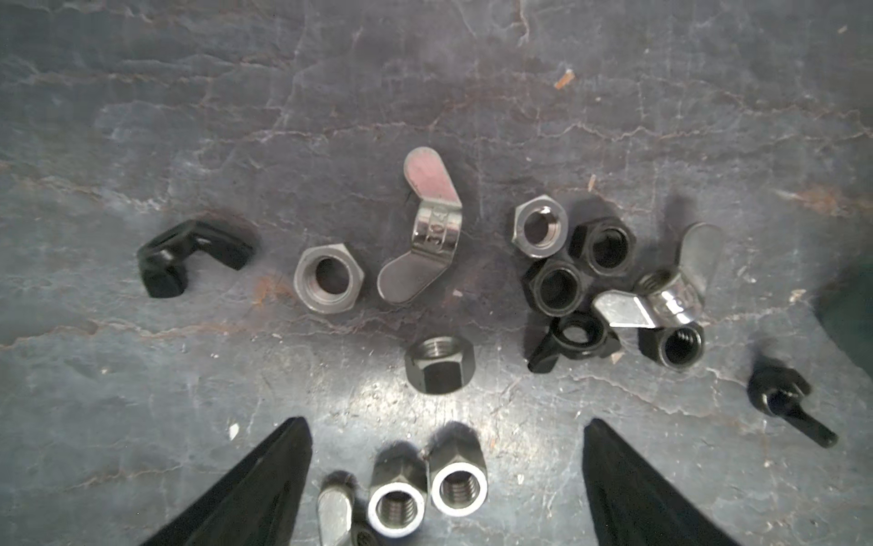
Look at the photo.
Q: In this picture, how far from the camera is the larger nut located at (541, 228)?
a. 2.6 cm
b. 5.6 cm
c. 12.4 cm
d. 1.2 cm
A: c. 12.4 cm
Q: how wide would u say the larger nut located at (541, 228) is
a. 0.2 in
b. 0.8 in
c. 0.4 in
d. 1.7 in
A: b. 0.8 in
